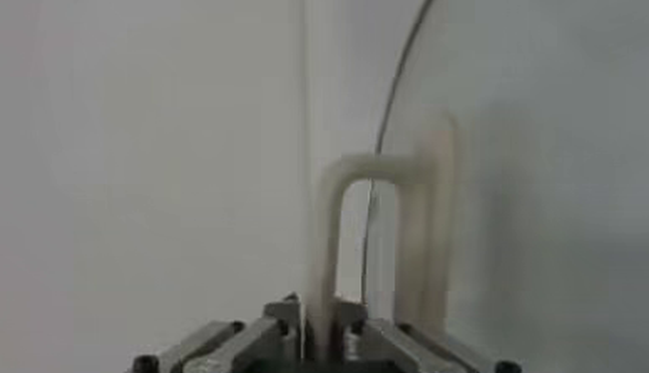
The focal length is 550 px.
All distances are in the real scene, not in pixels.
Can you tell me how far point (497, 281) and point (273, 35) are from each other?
389 mm

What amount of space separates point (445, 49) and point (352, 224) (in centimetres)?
18.8

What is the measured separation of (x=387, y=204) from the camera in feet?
1.176

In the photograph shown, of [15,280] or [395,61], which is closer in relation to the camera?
[395,61]

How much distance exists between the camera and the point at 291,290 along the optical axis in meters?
0.549

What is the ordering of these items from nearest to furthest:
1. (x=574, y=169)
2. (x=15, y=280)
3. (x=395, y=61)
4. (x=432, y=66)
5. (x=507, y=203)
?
(x=574, y=169) < (x=507, y=203) < (x=432, y=66) < (x=395, y=61) < (x=15, y=280)

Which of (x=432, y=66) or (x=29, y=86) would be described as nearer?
(x=432, y=66)

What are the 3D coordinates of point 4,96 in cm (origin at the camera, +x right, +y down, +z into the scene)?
(-30.3, -8.5, 49.8)

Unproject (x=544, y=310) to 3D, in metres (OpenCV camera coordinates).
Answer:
(0.081, 0.046, 0.210)

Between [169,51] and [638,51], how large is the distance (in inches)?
17.73

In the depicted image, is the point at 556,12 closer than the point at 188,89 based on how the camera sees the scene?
Yes

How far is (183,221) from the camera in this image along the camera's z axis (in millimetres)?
530

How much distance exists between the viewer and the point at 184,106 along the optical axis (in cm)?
53.3

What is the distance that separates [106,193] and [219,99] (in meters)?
0.142

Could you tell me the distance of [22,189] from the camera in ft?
1.639

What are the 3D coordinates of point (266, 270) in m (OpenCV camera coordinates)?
(-0.058, 0.082, 0.545)

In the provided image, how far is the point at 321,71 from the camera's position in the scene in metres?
0.496

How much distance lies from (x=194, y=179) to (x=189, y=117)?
0.061m

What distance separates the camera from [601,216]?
7.13 inches

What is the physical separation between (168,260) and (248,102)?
17.3 cm

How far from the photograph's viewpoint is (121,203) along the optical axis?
51.8cm

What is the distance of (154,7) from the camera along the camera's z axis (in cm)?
52.9

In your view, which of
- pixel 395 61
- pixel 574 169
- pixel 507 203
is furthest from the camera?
pixel 395 61
